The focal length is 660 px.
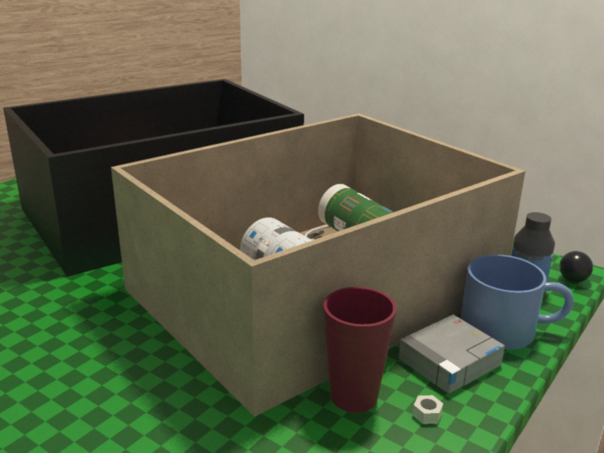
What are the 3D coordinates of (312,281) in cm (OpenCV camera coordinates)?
(1.1, 5.3, 63.9)

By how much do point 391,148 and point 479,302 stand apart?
0.302 meters

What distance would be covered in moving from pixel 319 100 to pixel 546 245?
81.8 centimetres

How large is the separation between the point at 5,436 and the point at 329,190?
52.4 cm

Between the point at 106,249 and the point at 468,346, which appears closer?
the point at 468,346

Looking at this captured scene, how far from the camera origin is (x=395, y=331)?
2.483 ft

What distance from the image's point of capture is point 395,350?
758 millimetres

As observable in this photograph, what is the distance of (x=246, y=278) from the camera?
597 millimetres

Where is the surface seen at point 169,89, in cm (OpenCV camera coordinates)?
(-22.8, -23.6, 114.4)

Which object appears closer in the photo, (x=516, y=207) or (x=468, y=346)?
(x=468, y=346)

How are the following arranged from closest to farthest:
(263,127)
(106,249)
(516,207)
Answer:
(516,207) → (106,249) → (263,127)

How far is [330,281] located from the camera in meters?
0.655

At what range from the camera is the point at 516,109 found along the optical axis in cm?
127.1

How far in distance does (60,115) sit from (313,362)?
2.069ft

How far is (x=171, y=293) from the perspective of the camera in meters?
0.747

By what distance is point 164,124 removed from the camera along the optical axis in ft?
3.817

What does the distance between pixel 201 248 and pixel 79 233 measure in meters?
0.301

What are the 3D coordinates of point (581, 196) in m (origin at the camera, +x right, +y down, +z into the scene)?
(0.528, -0.056, 1.254)

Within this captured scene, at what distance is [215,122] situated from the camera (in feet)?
3.997

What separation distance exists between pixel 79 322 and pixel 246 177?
0.953ft

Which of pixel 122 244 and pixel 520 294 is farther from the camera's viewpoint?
pixel 122 244

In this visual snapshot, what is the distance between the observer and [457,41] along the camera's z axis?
1.294m

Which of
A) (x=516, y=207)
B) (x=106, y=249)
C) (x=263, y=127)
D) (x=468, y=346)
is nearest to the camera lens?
(x=468, y=346)
